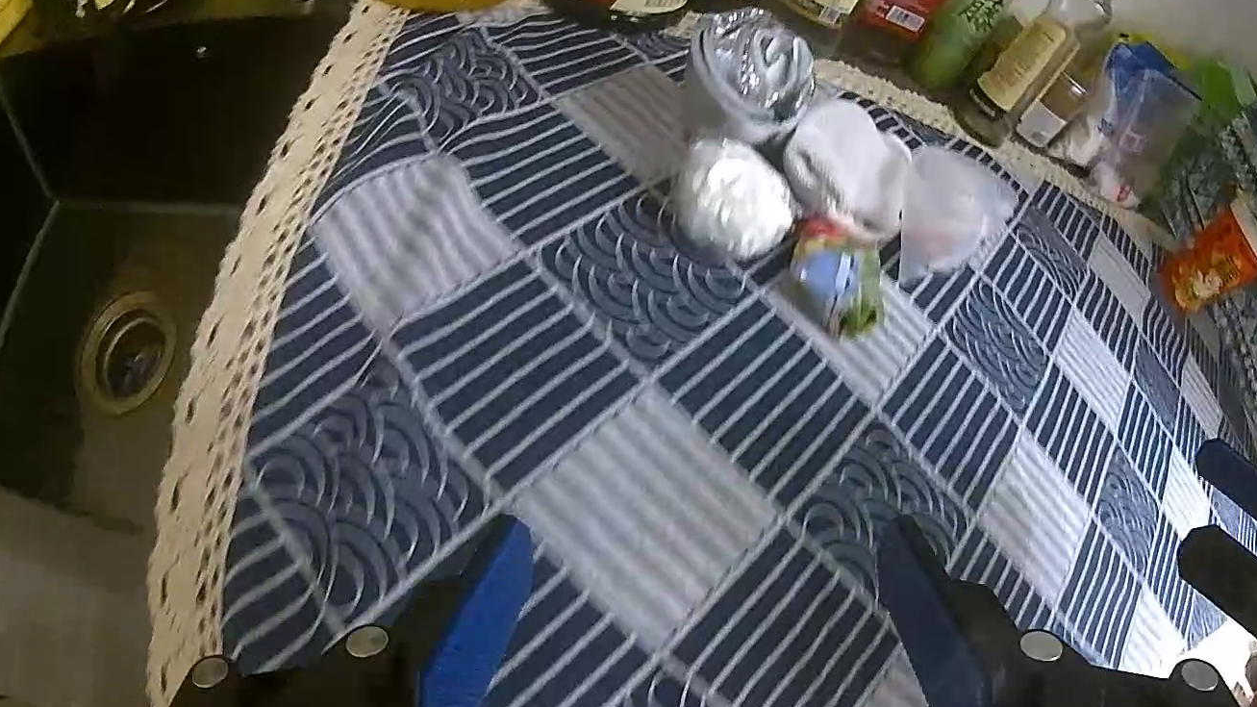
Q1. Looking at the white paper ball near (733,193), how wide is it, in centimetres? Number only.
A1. 6

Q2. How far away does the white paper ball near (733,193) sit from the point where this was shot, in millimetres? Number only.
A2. 244

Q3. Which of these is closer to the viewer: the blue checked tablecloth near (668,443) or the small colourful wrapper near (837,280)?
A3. blue checked tablecloth

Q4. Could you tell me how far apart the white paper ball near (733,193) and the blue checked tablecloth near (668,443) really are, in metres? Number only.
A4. 0.11

